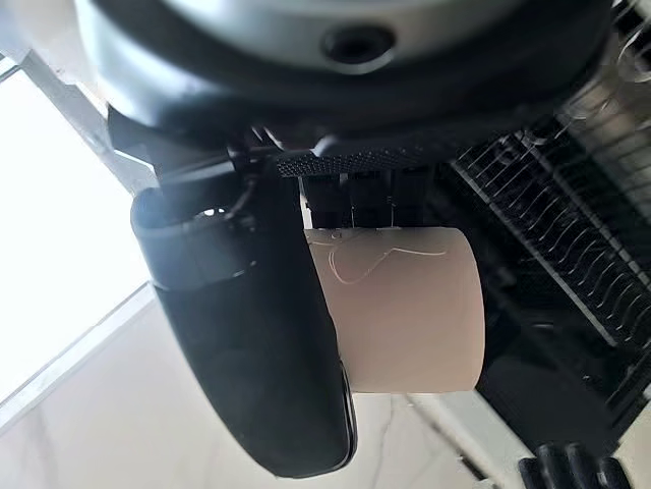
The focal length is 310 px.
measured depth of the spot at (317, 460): 3 in
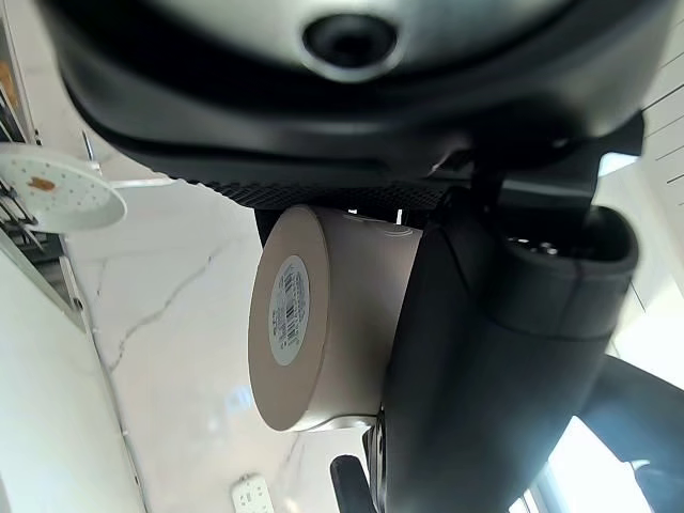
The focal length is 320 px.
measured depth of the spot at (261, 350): 4 in
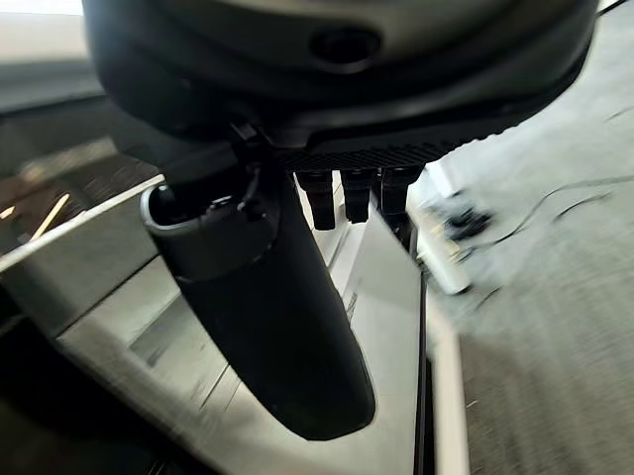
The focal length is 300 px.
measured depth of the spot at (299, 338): 3 in
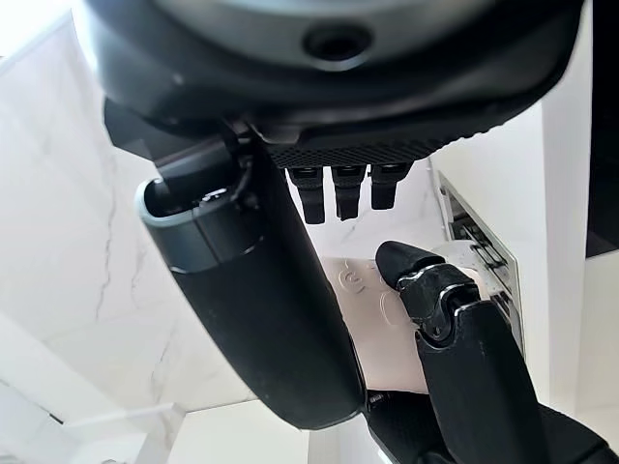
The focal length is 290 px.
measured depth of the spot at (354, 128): 2 in
